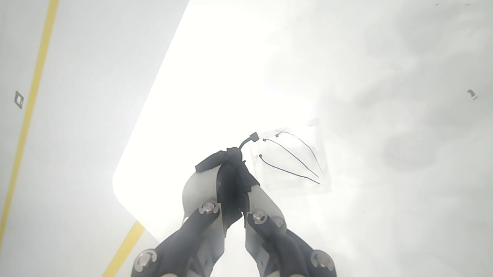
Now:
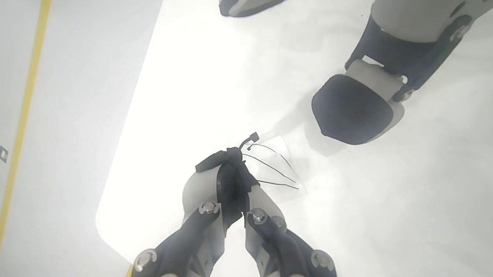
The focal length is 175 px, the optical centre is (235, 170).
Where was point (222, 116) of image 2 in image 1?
[255, 96]
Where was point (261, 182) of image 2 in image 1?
[283, 171]
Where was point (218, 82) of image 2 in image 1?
[257, 58]
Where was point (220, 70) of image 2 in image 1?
[261, 45]
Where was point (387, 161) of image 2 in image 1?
[421, 171]
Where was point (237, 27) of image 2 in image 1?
out of view
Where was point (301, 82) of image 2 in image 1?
[349, 72]
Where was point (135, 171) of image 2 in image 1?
[156, 139]
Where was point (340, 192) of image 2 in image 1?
[363, 194]
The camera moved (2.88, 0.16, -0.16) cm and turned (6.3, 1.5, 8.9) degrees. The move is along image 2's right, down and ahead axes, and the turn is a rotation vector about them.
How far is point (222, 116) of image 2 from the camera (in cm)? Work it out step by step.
Match in image 1: (255, 96)
Lens distortion: small
Without the rotation = (255, 96) rotated by (-6.3, -1.5, -8.9) degrees = (240, 116)
Parallax in x = 240 - 222 = 18 px
Pixels from centre = 240 - 235 = 5 px
Depth = (focal length * move right - pixels from centre * move ahead) / parallax = (175 * 2.88 - 5 * (-0.16)) / 18 = (504 - (-0.8)) / 18 = 504.8 / 18 = 28.0 cm
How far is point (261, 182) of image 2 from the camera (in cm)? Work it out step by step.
Match in image 1: (283, 171)
Lens distortion: small
Without the rotation = (283, 171) rotated by (-6.3, -1.5, -8.9) degrees = (279, 183)
Parallax in x = 279 - 261 = 18 px
Pixels from centre = 279 - 235 = 44 px
Depth = (focal length * move right - pixels from centre * move ahead) / parallax = (175 * 2.88 - 44 * (-0.16)) / 18 = (504 - (-7.04)) / 18 = 511.04 / 18 = 28.4 cm
